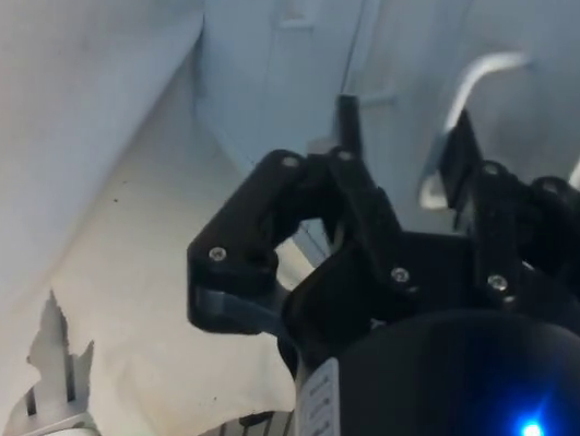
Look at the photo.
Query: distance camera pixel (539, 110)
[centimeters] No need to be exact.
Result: 25 cm
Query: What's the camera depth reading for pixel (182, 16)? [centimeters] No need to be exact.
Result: 48 cm
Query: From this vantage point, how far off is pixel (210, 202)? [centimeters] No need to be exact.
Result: 62 cm
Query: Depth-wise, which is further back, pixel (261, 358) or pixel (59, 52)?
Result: pixel (261, 358)
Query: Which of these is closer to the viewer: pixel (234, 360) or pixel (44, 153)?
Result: pixel (44, 153)
